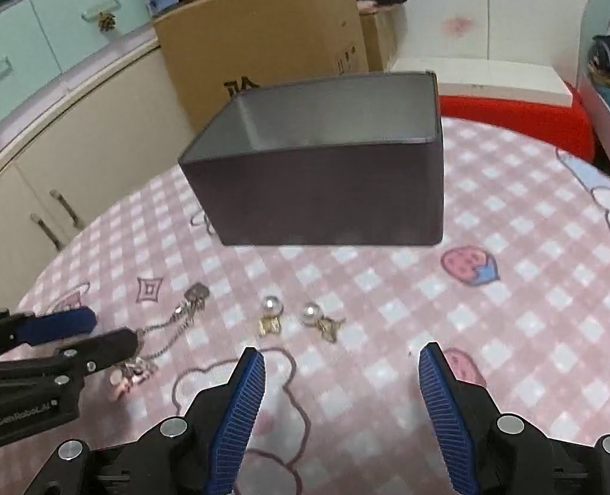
Q: distance the surface at <136, 169> and the surface at <173, 90>
Measure in cm. Format: JSON
A: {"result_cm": 25.9}
Q: Q: distance between the surface at <231, 49> and the surface at <447, 213>? Measure in cm. Format: JSON
A: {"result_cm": 77.5}
Q: please estimate depth for the surface at <557, 330>
Measure in cm. Format: JSON
A: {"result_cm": 14.1}
